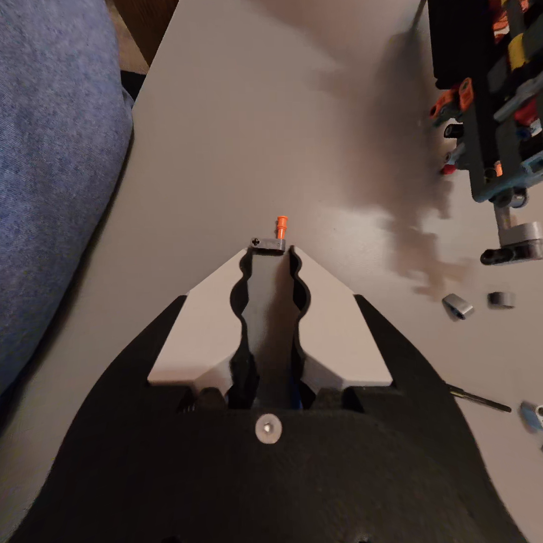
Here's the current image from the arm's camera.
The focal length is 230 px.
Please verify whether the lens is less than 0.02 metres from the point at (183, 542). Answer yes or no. no
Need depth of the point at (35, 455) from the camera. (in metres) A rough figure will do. 0.14 metres
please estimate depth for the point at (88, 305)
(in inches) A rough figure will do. 6 inches
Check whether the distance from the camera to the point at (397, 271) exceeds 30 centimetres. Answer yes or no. no
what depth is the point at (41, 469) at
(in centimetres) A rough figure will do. 14 centimetres
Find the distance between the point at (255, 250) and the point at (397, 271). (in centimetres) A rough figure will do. 9 centimetres
